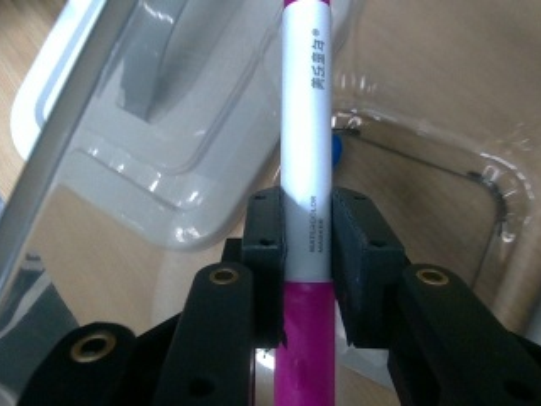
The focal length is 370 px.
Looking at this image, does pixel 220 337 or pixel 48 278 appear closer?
pixel 220 337

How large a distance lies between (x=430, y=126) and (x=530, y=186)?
2.19 inches

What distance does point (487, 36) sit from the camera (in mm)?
192

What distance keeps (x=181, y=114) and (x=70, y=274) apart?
0.392 feet

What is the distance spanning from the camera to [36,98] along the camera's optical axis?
238mm

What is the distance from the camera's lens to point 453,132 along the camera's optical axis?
0.618 ft

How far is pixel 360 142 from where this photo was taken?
19.7 cm

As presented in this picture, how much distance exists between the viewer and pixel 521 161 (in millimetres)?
181

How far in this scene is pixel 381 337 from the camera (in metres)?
0.080

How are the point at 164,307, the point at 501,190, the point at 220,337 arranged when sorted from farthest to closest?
the point at 164,307 > the point at 501,190 > the point at 220,337

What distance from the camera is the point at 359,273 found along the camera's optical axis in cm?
7.8

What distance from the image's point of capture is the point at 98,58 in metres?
0.076

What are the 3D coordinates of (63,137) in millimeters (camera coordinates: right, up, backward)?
(-39, 12, -69)

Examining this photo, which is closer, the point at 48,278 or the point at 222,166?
the point at 222,166

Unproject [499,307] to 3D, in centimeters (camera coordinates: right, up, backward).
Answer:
(10.9, -5.0, -17.5)

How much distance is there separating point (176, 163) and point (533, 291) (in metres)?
0.192

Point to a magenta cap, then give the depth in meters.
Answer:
(305, 344), 0.092 meters

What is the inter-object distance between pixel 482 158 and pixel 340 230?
0.131 metres
